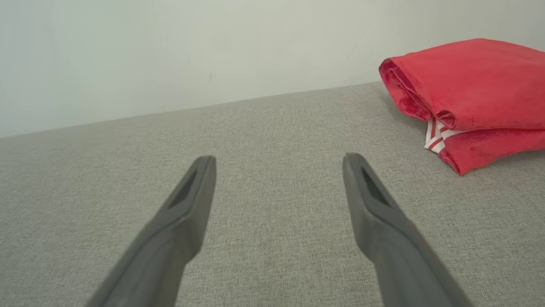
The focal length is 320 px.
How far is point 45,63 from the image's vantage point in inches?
24.32

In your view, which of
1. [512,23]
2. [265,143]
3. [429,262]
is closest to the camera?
[429,262]

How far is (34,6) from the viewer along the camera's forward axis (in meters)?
0.570

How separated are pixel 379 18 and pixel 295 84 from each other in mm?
189

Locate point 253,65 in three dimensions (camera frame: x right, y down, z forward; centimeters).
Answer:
(-3.5, -16.6, 60.5)

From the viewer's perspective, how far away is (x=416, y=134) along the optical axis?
0.304 metres

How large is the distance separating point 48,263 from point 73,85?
20.04 inches

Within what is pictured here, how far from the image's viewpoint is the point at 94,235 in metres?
0.247

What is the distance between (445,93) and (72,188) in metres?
0.354

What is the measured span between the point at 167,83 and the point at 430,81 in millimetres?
491

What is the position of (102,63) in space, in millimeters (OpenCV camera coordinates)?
(-319, -169, 615)

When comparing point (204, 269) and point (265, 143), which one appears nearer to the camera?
point (204, 269)

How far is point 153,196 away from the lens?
0.915 ft

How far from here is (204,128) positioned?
1.276 ft

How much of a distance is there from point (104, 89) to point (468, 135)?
63.3 centimetres

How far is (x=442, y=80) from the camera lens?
291 millimetres

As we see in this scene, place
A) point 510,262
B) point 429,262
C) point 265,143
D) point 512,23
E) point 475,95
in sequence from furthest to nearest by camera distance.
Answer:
point 512,23, point 265,143, point 475,95, point 510,262, point 429,262

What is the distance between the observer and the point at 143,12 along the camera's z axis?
57.0cm

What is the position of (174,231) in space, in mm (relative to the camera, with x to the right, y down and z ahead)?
(-24, 19, 80)

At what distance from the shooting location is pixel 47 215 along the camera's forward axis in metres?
0.277

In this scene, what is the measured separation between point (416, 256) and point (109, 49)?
0.663 meters

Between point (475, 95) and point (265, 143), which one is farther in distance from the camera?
point (265, 143)

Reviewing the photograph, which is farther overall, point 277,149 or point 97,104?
point 97,104
